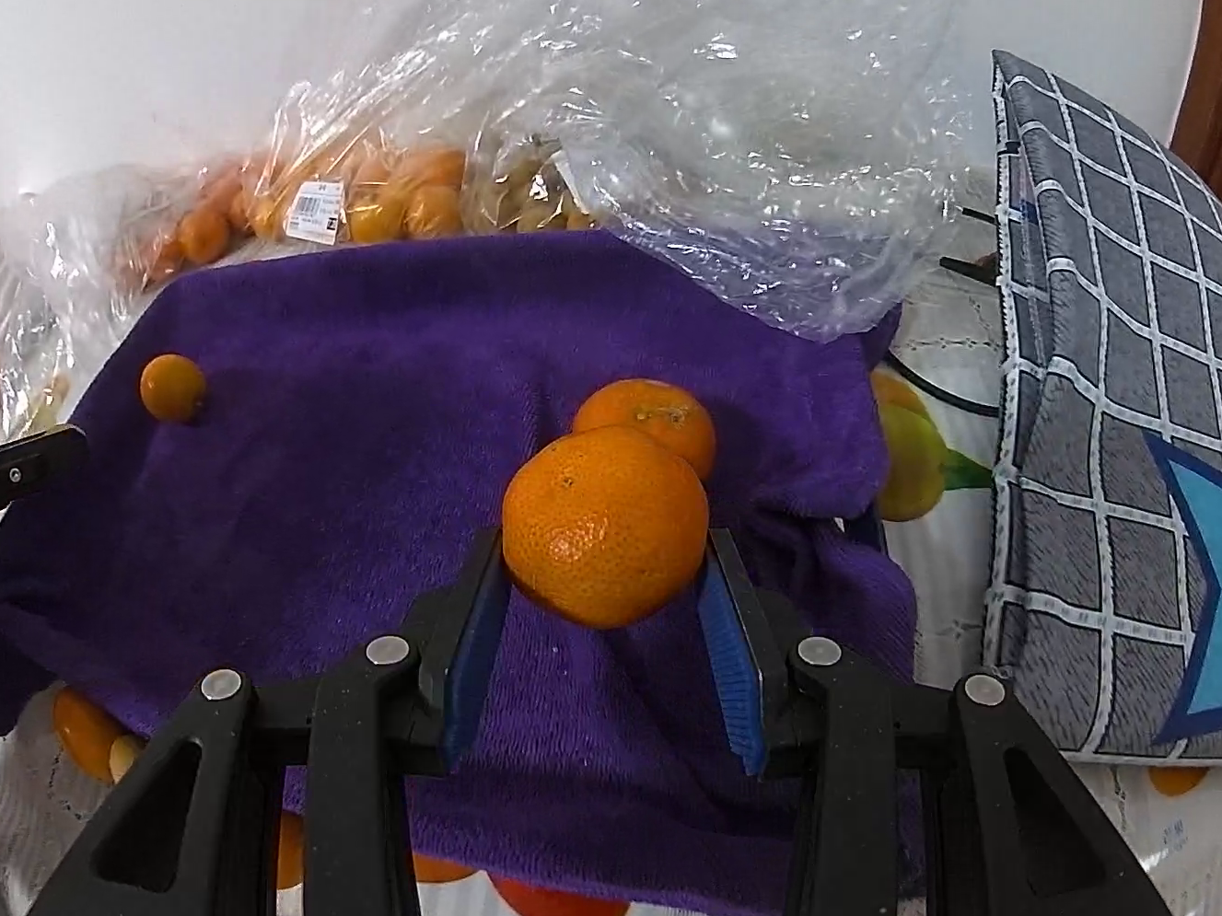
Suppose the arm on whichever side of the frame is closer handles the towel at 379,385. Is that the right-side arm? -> no
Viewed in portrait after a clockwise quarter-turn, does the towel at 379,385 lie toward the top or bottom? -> top
